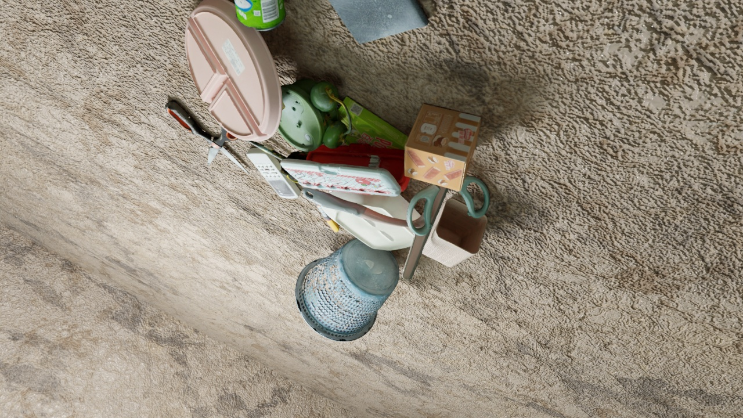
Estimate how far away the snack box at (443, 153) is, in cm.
82.6
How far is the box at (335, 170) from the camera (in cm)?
88.5
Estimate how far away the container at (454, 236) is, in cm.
103.4
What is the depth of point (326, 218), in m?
1.21
